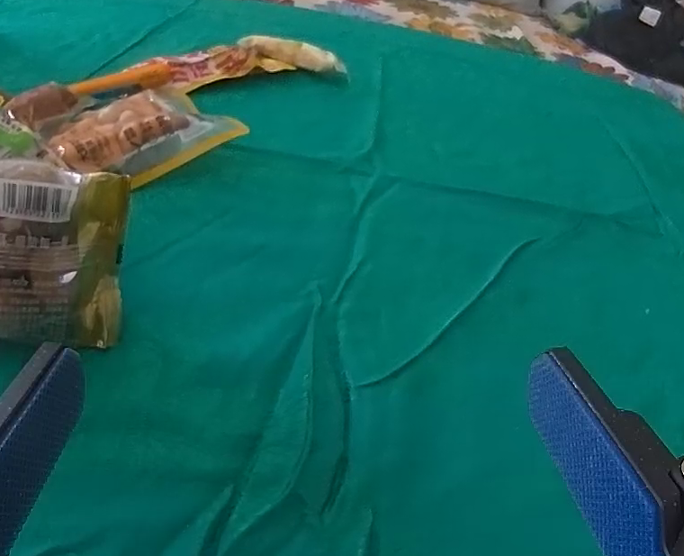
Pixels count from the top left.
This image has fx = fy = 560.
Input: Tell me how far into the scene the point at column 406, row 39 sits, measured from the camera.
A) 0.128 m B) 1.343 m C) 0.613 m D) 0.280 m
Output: C
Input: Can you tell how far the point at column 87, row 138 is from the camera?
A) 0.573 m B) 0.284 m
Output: B
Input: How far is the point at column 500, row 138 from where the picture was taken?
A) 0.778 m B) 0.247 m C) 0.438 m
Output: C
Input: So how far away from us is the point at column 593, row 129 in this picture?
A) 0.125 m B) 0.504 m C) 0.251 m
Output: B
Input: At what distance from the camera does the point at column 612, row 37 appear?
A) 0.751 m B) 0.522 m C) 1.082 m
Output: C
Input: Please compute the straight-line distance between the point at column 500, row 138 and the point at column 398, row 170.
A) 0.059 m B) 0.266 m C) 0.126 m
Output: C
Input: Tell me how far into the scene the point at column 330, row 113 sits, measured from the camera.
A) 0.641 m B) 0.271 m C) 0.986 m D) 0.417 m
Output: D
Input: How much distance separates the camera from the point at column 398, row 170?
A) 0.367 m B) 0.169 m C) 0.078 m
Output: A
